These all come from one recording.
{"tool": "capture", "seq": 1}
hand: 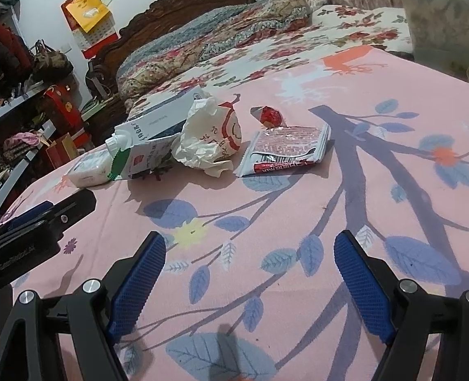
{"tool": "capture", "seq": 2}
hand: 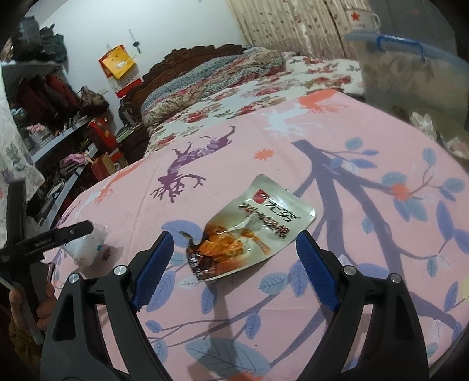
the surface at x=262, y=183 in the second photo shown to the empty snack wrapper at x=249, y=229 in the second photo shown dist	5.9 centimetres.
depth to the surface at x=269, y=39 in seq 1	125.7 centimetres.
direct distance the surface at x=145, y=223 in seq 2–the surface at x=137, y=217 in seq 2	3.3 centimetres.
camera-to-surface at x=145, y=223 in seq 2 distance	24.6 centimetres.
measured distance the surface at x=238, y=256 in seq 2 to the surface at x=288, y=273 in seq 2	4.5 centimetres.
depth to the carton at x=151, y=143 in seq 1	24.9 centimetres.
